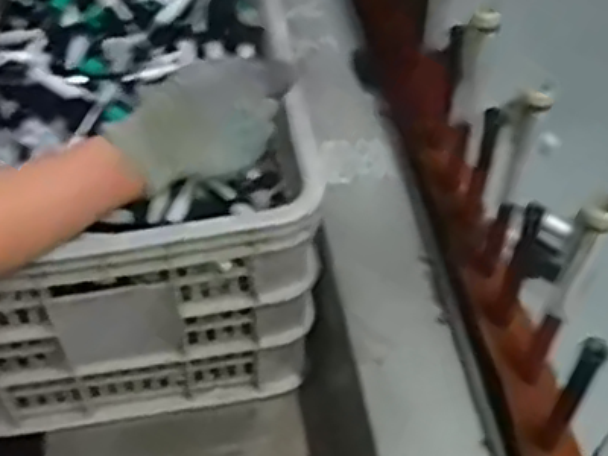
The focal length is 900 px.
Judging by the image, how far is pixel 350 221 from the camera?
893 millimetres

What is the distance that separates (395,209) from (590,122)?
0.922 ft

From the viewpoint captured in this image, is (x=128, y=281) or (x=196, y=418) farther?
(x=196, y=418)

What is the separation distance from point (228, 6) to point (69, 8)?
0.16 meters

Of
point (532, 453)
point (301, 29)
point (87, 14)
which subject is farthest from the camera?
point (301, 29)

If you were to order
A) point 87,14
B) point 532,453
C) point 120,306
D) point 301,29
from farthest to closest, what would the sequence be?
1. point 301,29
2. point 87,14
3. point 120,306
4. point 532,453

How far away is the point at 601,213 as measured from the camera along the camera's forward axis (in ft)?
1.83

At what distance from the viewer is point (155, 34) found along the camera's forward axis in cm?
85.7

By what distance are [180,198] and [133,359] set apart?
169mm

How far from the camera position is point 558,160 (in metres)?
0.98

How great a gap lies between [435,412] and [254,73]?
12.09 inches

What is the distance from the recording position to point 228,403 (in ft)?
3.00

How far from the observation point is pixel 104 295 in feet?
2.46

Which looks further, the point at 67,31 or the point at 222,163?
the point at 67,31

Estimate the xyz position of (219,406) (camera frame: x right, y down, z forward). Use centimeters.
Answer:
(-8.4, 17.9, 91.3)

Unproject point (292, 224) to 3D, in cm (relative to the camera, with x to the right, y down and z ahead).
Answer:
(-0.9, -0.3, 72.7)

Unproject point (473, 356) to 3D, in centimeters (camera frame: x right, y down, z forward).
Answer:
(14.2, 10.8, 74.9)

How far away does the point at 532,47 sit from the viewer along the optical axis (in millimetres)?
1047

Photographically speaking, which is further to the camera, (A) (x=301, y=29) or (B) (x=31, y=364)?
(A) (x=301, y=29)

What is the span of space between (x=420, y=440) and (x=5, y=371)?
1.219 ft

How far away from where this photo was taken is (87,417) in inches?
35.24

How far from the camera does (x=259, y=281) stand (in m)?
0.77

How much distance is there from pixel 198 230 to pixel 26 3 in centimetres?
31.7
